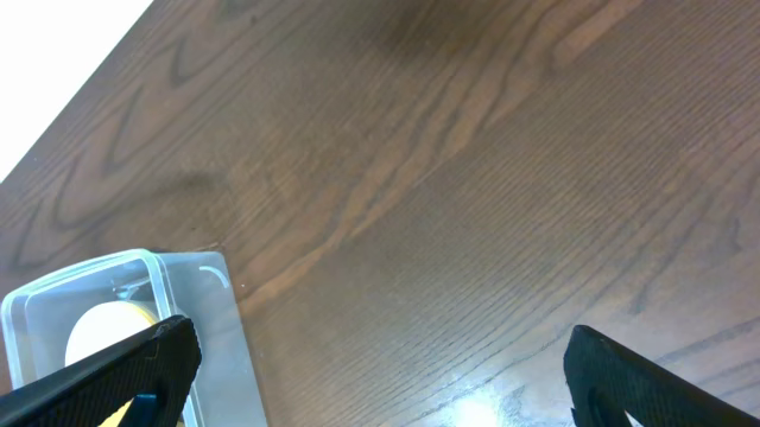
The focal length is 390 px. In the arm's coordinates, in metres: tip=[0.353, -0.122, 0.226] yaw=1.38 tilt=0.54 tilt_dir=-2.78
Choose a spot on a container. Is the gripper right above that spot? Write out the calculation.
Container: at (175, 282)
Where the gripper would land: (463, 261)
Error right in the picture: about -0.219 m
Error up in the picture: about -0.019 m
Picture right, in the arm's axes = (cos(yaw), sin(yaw)) = (cos(1.38), sin(1.38)) = (0.190, 0.982)
Picture up, in the arm's axes = (-sin(yaw), cos(yaw)) = (-0.982, 0.190)
Move = error right * picture right + error up * picture up = -0.219 * (0.190, 0.982) + (-0.019) * (-0.982, 0.190) = (-0.023, -0.219) m
Goal = tip + move = (0.353, -0.122) + (-0.023, -0.219) = (0.330, -0.341) m
Distance to move = sqrt((-0.023)^2 + (-0.219)^2) = 0.220 m
Lined up (within 0.02 m)? 0.220 >= 0.02, so no
